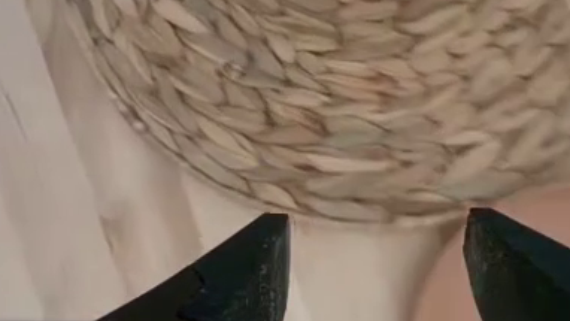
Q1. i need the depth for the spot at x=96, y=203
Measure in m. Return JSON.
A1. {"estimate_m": 0.282}

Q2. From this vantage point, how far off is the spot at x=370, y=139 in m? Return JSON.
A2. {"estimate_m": 0.269}

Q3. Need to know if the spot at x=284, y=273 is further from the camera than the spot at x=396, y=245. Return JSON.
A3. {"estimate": false}

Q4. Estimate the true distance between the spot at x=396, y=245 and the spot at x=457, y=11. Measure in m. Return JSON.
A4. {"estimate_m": 0.139}

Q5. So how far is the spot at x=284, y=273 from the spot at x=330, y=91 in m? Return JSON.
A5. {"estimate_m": 0.184}

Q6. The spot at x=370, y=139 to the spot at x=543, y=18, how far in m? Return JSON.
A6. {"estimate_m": 0.124}

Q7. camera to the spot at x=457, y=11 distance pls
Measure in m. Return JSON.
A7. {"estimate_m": 0.263}

